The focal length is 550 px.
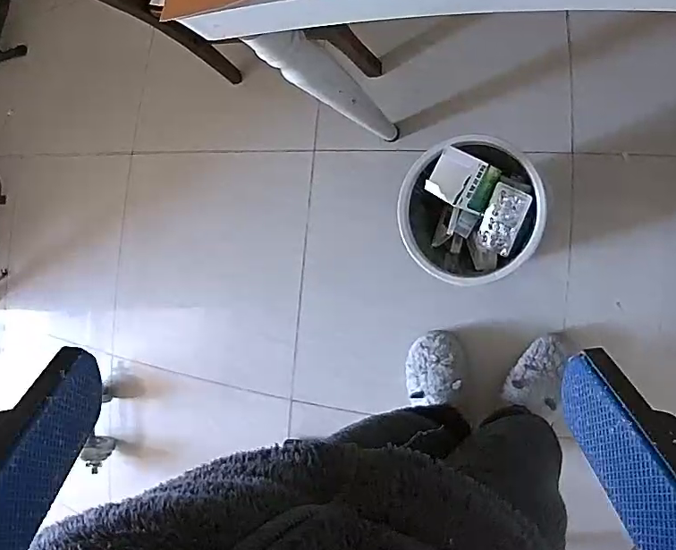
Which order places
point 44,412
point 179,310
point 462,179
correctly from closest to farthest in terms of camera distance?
point 44,412 < point 462,179 < point 179,310

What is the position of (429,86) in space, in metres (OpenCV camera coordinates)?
(0.214, -0.432, 1.215)

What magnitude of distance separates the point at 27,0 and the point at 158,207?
1.329 metres

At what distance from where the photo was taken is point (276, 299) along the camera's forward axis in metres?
1.355

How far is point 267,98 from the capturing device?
1386mm

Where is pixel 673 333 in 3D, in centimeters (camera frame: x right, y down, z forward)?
(69.5, 14.3, 99.9)

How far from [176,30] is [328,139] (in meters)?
0.448

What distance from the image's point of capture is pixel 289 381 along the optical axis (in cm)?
133.6

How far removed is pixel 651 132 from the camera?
1.020 m

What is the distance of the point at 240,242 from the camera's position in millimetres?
1400

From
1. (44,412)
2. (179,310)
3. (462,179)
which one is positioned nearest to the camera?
(44,412)

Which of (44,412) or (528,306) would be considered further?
(528,306)

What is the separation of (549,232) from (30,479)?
3.755ft

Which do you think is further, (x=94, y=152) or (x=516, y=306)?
(x=94, y=152)

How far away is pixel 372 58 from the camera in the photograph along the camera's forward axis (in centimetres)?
120.2

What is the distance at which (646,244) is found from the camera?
3.368ft

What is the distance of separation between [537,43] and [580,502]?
3.366 feet

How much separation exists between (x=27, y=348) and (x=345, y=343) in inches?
48.25

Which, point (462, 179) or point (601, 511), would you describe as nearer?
point (462, 179)

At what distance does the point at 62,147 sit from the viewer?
67.36 inches

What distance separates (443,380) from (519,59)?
72.2cm

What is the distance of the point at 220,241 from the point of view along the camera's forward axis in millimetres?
1425

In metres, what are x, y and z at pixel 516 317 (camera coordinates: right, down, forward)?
(0.376, 0.095, 1.132)
